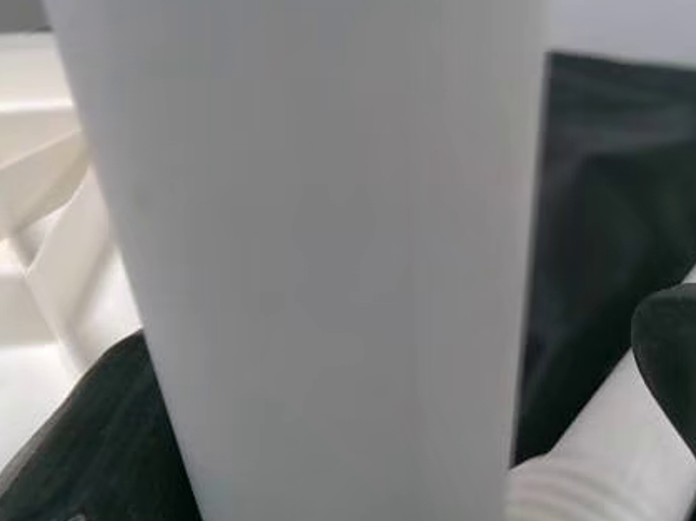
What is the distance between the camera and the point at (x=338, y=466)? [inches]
about 2.3 inches

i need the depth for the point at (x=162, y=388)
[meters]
about 0.068 meters

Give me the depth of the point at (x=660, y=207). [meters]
about 0.296 meters

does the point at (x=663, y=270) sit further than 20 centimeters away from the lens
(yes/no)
yes

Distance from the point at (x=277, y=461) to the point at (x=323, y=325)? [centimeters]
about 1.5 centimeters

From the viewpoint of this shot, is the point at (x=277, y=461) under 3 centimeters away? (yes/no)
no

